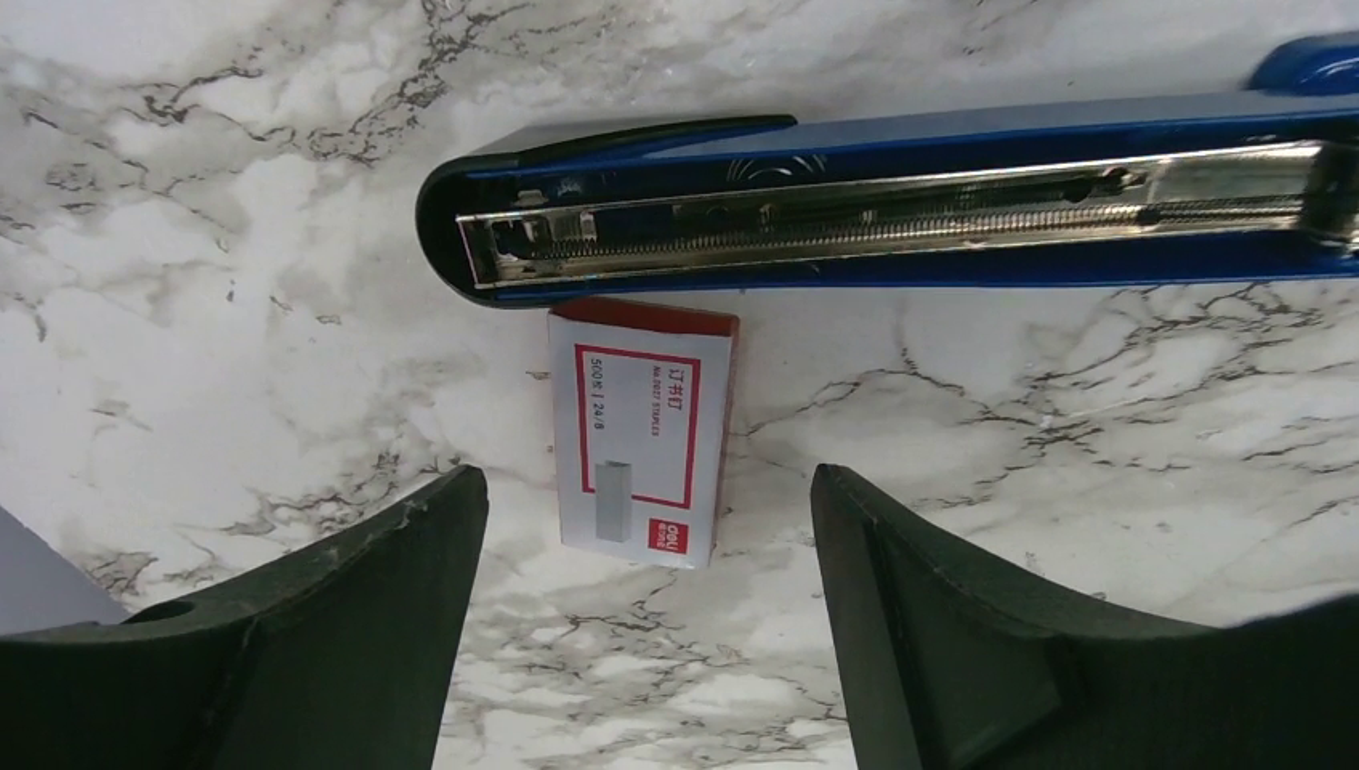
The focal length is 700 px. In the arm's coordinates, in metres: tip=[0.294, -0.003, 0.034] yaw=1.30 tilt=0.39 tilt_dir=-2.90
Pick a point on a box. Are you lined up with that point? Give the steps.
Box: at (638, 353)
Going straight down, the gripper lands at: (664, 448)
Offset right in the image ≈ -0.005 m
Offset up in the image ≈ 0.025 m
Image right, in the arm's axes = (cos(yaw), sin(yaw)) = (cos(1.30), sin(1.30)) = (0.267, 0.964)
Image up, in the arm's axes = (-sin(yaw), cos(yaw)) = (-0.964, 0.267)
Move = offset right × image right + offset up × image up = -0.005 × (0.267, 0.964) + 0.025 × (-0.964, 0.267) = (-0.025, 0.002) m
Goal = tip + move = (0.294, -0.003) + (-0.025, 0.002) = (0.269, -0.001) m
Length of the move = √((-0.025)² + 0.002²) = 0.025 m
Lined up (within 0.02 m)? 0.025 ≥ 0.02, so no
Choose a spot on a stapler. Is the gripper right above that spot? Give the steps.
Stapler: at (1167, 188)
Going straight down, the gripper lands at: (664, 448)
Offset right in the image ≈ 0.078 m
Offset up in the image ≈ 0.067 m
Image right, in the arm's axes = (cos(yaw), sin(yaw)) = (cos(1.30), sin(1.30)) = (0.267, 0.964)
Image up, in the arm's axes = (-sin(yaw), cos(yaw)) = (-0.964, 0.267)
Move = offset right × image right + offset up × image up = 0.078 × (0.267, 0.964) + 0.067 × (-0.964, 0.267) = (-0.044, 0.093) m
Goal = tip + move = (0.294, -0.003) + (-0.044, 0.093) = (0.250, 0.090) m
Length of the move = √((-0.044)² + 0.093²) = 0.103 m
Lined up (within 0.02 m)? 0.103 ≥ 0.02, so no
